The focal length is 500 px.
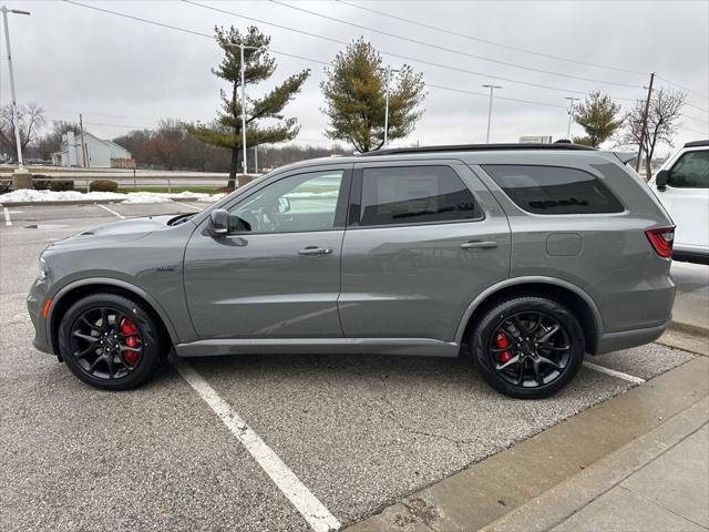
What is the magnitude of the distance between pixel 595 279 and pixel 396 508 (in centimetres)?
205

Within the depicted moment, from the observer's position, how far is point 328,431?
10.3 feet

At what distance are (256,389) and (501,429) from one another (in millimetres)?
1758

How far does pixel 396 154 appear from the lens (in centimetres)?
365

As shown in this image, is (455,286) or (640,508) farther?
(455,286)

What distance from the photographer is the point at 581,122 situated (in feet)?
153

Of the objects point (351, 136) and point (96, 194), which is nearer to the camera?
point (96, 194)

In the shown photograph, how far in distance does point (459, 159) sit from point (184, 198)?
2230 centimetres

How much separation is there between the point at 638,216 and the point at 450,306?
4.71ft

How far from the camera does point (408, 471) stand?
9.04 feet

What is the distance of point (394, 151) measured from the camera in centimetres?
371

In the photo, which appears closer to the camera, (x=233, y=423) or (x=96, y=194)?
(x=233, y=423)

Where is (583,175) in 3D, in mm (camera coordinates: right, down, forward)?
(1603, -633, 3469)

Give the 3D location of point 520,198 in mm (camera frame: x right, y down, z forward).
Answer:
(1155, -467, 3451)

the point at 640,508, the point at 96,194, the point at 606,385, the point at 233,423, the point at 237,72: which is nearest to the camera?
the point at 640,508

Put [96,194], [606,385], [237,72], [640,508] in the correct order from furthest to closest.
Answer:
[237,72] > [96,194] > [606,385] > [640,508]

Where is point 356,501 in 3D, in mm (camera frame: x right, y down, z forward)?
(8, 1193, 2510)

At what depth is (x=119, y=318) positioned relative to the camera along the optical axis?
3570 millimetres

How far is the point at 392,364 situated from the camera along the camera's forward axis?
13.8 feet

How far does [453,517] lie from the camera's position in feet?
7.89

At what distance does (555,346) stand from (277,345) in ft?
6.55

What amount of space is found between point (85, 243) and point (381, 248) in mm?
2139

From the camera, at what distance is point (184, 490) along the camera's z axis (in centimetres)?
257
